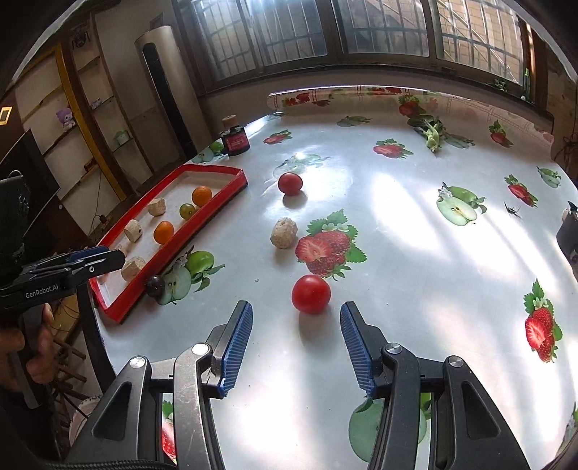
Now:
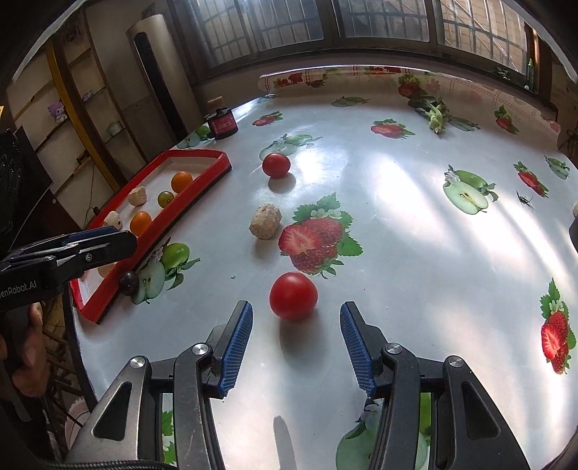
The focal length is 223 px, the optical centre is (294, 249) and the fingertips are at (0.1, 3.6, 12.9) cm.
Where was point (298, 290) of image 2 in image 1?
[315, 289]
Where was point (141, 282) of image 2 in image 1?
[167, 286]
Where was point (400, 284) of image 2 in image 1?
[399, 285]
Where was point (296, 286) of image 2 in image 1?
[313, 286]
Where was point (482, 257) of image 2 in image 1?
[469, 263]
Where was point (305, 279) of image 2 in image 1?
[321, 280]
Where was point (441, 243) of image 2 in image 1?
[434, 251]
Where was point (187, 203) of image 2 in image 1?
[208, 215]
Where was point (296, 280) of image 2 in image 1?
[313, 281]
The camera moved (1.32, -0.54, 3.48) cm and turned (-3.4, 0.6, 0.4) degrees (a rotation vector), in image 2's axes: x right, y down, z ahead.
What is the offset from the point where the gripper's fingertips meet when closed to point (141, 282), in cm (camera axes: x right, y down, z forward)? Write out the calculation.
In image 1: (167, 286)
Lens distortion: too large to triangulate
Depth ~ 21.1 cm
Right of the camera ~ -17.7 cm
Down from the camera ~ 3.9 cm
Offset = (right, down, depth) - fingertips = (-17.7, 3.9, 21.1) - (0.1, 3.6, 12.9) = (-17.8, 0.3, 8.2) cm
Between the fingers? no
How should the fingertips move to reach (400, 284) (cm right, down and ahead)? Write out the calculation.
In image 1: (399, 285)
Lens distortion: small
Corrected for the turn = (399, 285) rotated by (3.4, -0.6, -0.4) degrees = (396, 271)
Disparity in y = 271 - 284 = -13 px
Pixels from centre = 271 - 249 = 22 px
Depth = (focal length * move down - pixels from centre * move ahead) / disparity = (223 * (-0.54) - 22 * 3.48) / (-13) = (-120.42 - 76.56) / (-13) = -196.98 / (-13) = 15.2 cm
Right of the camera ~ 7.9 cm
Down from the camera ~ 2.7 cm
Offset = (right, down, depth) - fingertips = (7.9, 2.7, 15.2) - (0.1, 3.6, 12.9) = (7.8, -0.9, 2.3) cm
Between the fingers? no
